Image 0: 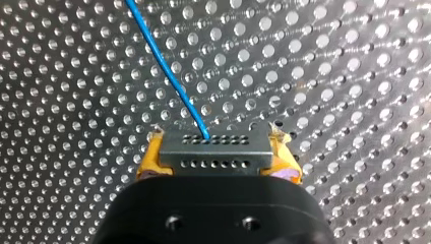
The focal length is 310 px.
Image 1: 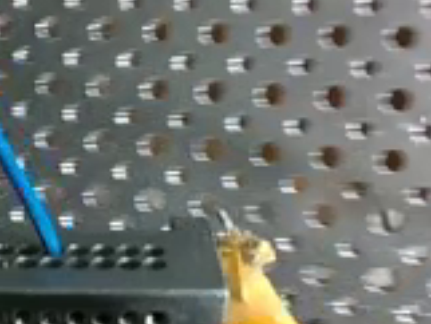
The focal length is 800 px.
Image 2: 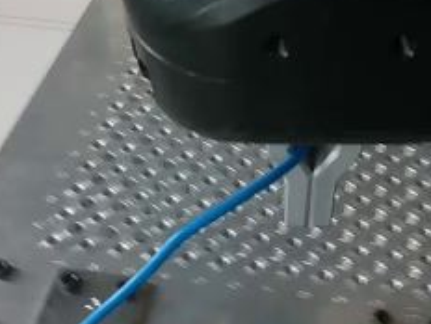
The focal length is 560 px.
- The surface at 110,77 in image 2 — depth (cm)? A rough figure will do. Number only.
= 44
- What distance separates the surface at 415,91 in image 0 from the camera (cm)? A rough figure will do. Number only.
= 22
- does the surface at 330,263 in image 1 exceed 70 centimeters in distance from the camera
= No
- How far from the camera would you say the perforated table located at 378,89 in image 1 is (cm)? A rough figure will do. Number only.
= 29
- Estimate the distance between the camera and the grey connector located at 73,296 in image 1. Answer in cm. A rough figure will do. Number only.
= 11
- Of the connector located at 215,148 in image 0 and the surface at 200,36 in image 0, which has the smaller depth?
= connector located at 215,148 in image 0
